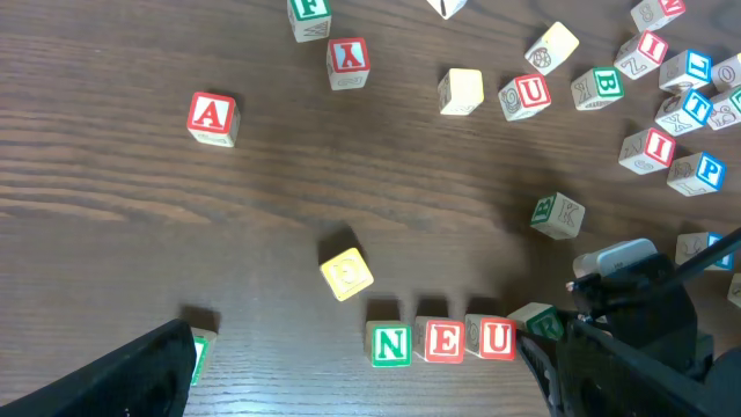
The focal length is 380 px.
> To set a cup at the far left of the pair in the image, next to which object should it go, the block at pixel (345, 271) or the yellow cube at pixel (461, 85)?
the block
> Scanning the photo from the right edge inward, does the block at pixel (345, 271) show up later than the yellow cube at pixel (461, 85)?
yes
